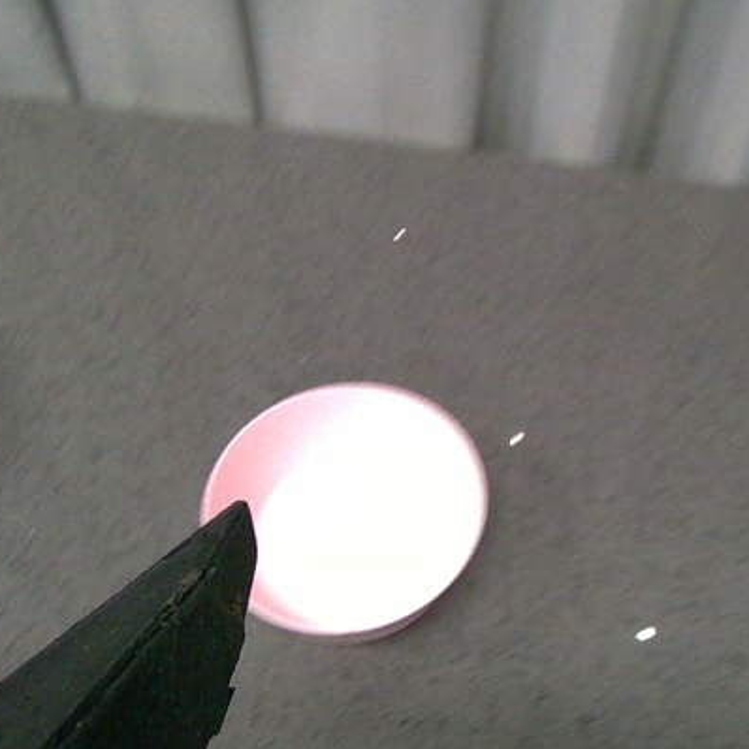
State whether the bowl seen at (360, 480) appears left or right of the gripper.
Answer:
left
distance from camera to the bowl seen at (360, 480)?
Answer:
about 38.9 cm
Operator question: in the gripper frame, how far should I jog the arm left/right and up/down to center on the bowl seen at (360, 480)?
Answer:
7.3 cm left; 18.2 cm down
